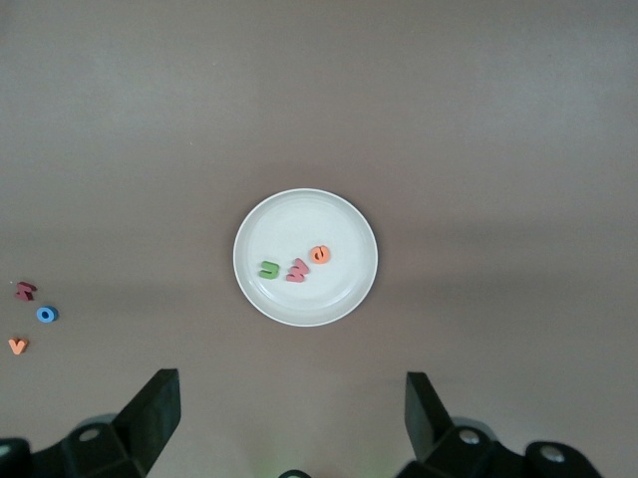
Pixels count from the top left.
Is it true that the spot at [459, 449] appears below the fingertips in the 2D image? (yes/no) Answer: Yes.
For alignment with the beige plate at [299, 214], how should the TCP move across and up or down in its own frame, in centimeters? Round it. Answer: left 2, up 5
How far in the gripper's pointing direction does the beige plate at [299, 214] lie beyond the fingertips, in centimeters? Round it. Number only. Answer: 38
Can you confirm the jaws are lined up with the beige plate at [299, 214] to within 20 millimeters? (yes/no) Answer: No.
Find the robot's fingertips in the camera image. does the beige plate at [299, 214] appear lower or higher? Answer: Higher.
